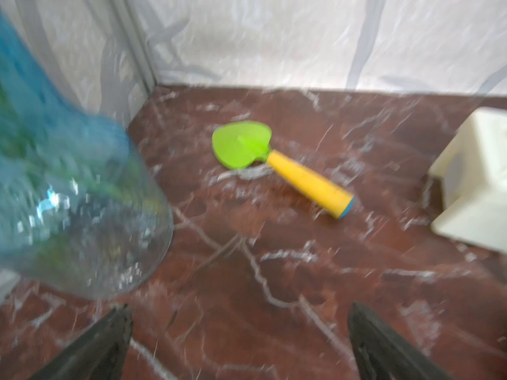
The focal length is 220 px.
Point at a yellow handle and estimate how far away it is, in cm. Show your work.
Pixel: (334, 199)
Endpoints: (266, 159), (349, 209)
Span in pixels = √((349 − 266)² + (209 − 159)²) = 97 px
Real span ≈ 10.2 cm
Depth = focal length × real span ÷ span in pixels = 220 × 10.2 ÷ 97 = 23.1 cm
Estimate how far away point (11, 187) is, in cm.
11.9
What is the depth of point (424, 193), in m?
0.24
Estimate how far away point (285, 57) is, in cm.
38.1
